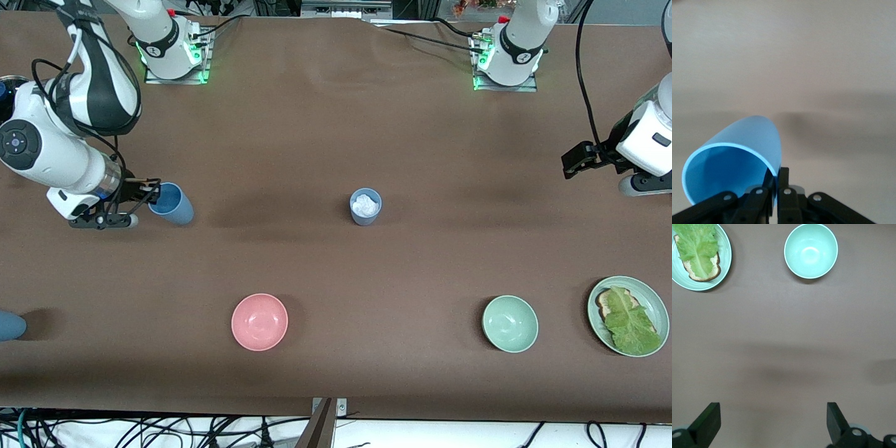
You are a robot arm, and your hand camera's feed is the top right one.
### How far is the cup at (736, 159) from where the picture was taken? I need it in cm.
22.1 centimetres.

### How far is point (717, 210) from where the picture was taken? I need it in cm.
10.0 centimetres.

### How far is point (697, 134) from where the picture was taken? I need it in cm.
36.7 centimetres.

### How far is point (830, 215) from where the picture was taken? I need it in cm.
9.4 centimetres.

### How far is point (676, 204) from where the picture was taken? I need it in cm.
42.4 centimetres.

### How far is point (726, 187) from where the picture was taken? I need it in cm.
18.6 centimetres.

